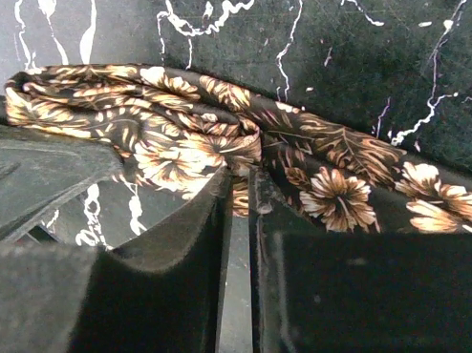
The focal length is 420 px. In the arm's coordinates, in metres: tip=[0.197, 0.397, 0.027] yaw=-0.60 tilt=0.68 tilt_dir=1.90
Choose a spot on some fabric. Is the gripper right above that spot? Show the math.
Fabric: pixel (182, 121)
Going straight down, the gripper lands at: (238, 177)
Gap right in the image ≈ -0.018 m
Gap up in the image ≈ 0.021 m
Image right, in the arm's axes = (cos(yaw), sin(yaw)) = (cos(-0.60), sin(-0.60)) = (0.825, -0.565)
Image up, in the arm's axes = (-sin(yaw), cos(yaw)) = (0.565, 0.825)
Move = gap right · image right + gap up · image up = -0.018 · (0.825, -0.565) + 0.021 · (0.565, 0.825) = (-0.003, 0.027) m
Goal = tip + move = (0.197, 0.397) + (-0.003, 0.027) = (0.194, 0.424) m
Length of the move = √((-0.003)² + 0.027²) = 0.027 m
Lined up (within 0.02 m)? 0.027 ≥ 0.02, so no
